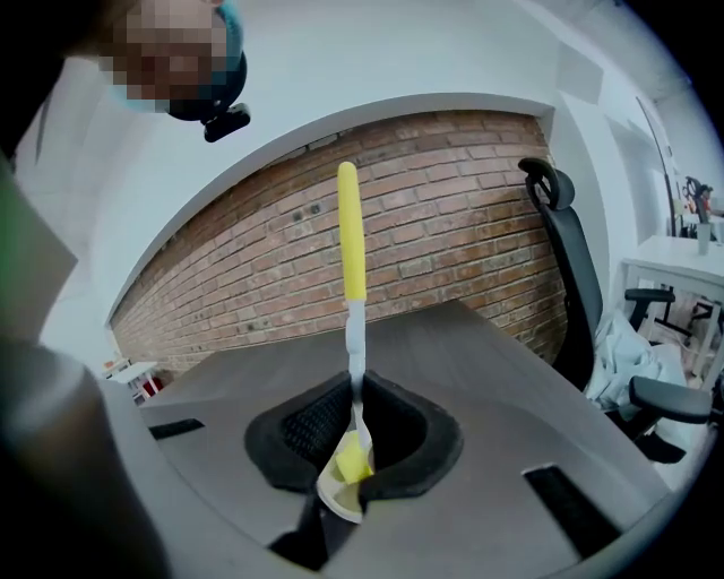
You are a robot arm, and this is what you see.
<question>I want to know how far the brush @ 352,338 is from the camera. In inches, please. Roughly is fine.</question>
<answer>4</answer>
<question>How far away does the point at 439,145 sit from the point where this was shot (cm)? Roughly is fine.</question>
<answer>46</answer>
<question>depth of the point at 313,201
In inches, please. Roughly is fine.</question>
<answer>21</answer>
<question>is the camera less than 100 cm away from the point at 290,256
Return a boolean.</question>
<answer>True</answer>
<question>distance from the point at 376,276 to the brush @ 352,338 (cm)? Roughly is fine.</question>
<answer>48</answer>
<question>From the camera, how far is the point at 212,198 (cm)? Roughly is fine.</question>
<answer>52</answer>
